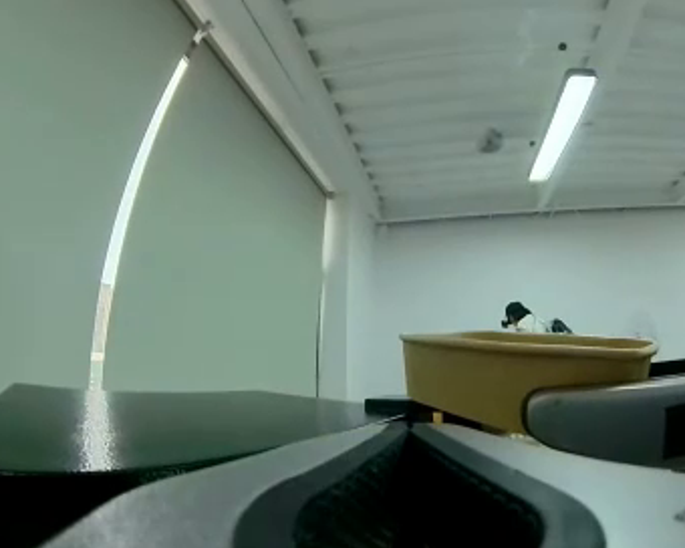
Range to the surface at (371,418)?
[A] 10 cm [B] 16 cm [C] 6 cm [D] 28 cm
Answer: D
Range to the surface at (234,39)?
[A] 136 cm [B] 238 cm
Answer: A
Range to the surface at (538,262)?
[A] 294 cm [B] 157 cm [C] 83 cm
Answer: A
Range to the surface at (625,31)?
[A] 44 cm [B] 212 cm [C] 96 cm [D] 20 cm
Answer: C
Range to the surface at (387,138)?
[A] 534 cm [B] 254 cm
Answer: B
Range to the surface at (536,268)?
[A] 293 cm [B] 419 cm
Answer: A
